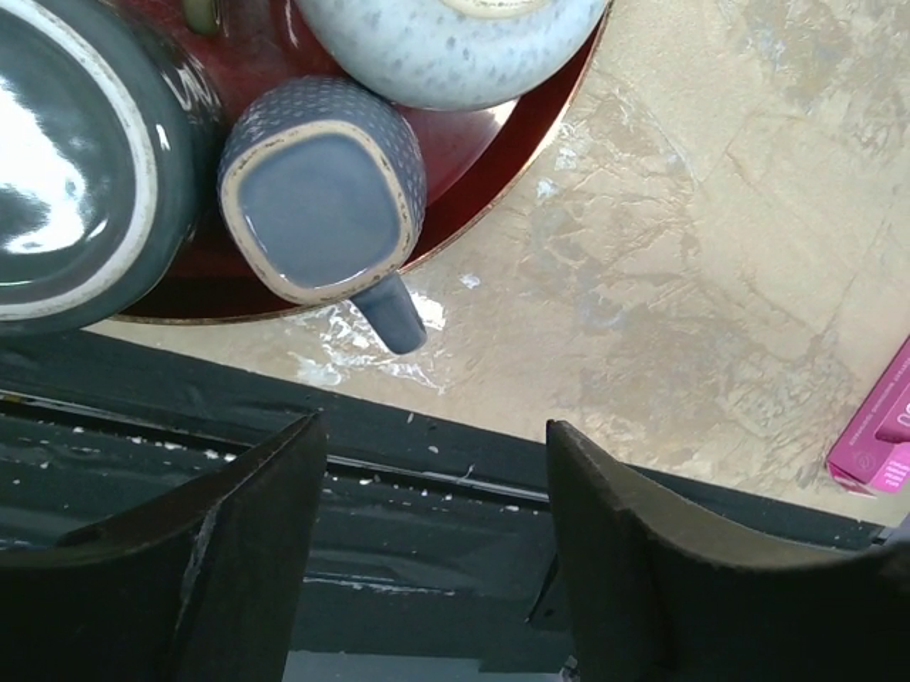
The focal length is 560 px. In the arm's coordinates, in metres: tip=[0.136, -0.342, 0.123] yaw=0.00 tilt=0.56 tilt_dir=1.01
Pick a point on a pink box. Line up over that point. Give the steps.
Pink box: at (870, 455)
Spot straight below the gripper: (361, 310)
Error right in the picture ≈ 0.337 m
Error up in the picture ≈ -0.129 m
Picture right, in the arm's axes = (cos(yaw), sin(yaw)) = (cos(0.00), sin(0.00)) = (1.000, 0.000)
Picture up, in the arm's axes = (-sin(yaw), cos(yaw)) = (0.000, 1.000)
Move = error right × picture right + error up × picture up = 0.337 × (1.000, 0.000) + (-0.129) × (0.000, 1.000) = (0.337, -0.129) m
Target = tip + move = (0.136, -0.342) + (0.337, -0.129) = (0.473, -0.471) m
Length of the move = √(0.337² + (-0.129)²) = 0.361 m
Lined up already (within 0.02 m)? 0.361 ≥ 0.02, so no
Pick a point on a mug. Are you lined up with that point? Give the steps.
Mug: at (320, 176)
Spot straight below the gripper: (361, 310)
Error right in the picture ≈ -0.022 m
Error up in the picture ≈ 0.066 m
Picture right, in the arm's axes = (cos(yaw), sin(yaw)) = (cos(0.00), sin(0.00)) = (1.000, 0.000)
Picture up, in the arm's axes = (-sin(yaw), cos(yaw)) = (0.000, 1.000)
Move = error right × picture right + error up × picture up = -0.022 × (1.000, 0.000) + 0.066 × (0.000, 1.000) = (-0.022, 0.066) m
Target = tip + move = (0.136, -0.342) + (-0.022, 0.066) = (0.114, -0.276) m
Length of the move = √((-0.022)² + 0.066²) = 0.070 m
Lined up (within 0.02 m)? 0.070 ≥ 0.02, so no
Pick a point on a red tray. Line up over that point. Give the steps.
Red tray: at (475, 149)
Spot straight below the gripper: (361, 310)
Error right in the picture ≈ 0.050 m
Error up in the picture ≈ 0.069 m
Picture right, in the arm's axes = (cos(yaw), sin(yaw)) = (cos(0.00), sin(0.00)) = (1.000, 0.000)
Picture up, in the arm's axes = (-sin(yaw), cos(yaw)) = (0.000, 1.000)
Move = error right × picture right + error up × picture up = 0.050 × (1.000, 0.000) + 0.069 × (0.000, 1.000) = (0.050, 0.069) m
Target = tip + move = (0.136, -0.342) + (0.050, 0.069) = (0.186, -0.273) m
Length of the move = √(0.050² + 0.069²) = 0.085 m
Lined up already (within 0.02 m)? 0.085 ≥ 0.02, so no
